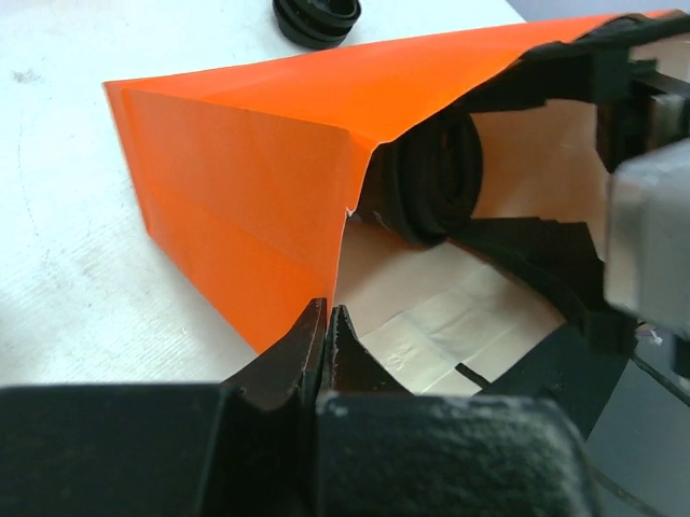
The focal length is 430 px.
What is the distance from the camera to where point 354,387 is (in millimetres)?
77

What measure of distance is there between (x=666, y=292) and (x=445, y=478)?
0.102 m

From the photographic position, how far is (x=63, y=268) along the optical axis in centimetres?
31.7

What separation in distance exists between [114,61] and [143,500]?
45.8 cm

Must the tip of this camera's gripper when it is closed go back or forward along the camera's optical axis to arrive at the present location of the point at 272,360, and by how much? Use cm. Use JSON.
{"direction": "back", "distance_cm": 5.8}

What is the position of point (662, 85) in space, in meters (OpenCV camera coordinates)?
(0.113, -0.063, 0.149)

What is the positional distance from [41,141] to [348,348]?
14.46 inches

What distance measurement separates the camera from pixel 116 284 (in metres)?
0.326

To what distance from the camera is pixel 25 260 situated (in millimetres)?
310

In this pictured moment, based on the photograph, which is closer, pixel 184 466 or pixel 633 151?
pixel 184 466

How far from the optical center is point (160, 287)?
0.336 metres

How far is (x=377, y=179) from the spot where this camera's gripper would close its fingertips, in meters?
0.113

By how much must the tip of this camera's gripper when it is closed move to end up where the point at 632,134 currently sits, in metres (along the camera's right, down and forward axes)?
(0.123, -0.070, 0.021)

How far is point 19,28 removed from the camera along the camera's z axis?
0.369 metres

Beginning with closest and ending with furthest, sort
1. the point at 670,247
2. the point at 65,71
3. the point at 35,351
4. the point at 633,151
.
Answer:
the point at 670,247 < the point at 633,151 < the point at 35,351 < the point at 65,71

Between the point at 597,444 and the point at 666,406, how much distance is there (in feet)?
0.378

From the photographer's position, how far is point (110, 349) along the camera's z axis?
1.017 ft

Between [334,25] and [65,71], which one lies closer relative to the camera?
[65,71]

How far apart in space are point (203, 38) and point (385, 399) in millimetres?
487

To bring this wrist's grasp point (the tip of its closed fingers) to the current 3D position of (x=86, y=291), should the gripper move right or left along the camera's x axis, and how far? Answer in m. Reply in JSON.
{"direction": "left", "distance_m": 0.188}

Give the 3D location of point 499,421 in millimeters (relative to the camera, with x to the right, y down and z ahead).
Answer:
(12, 12, 31)

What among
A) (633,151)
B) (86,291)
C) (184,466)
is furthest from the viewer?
(86,291)

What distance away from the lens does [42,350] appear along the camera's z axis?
29.5cm

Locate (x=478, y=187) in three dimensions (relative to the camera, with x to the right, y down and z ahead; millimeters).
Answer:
(83, -47, 261)

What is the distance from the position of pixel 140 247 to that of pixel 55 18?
23.6 centimetres

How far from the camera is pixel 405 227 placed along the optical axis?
250 mm

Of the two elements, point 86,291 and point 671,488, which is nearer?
point 86,291
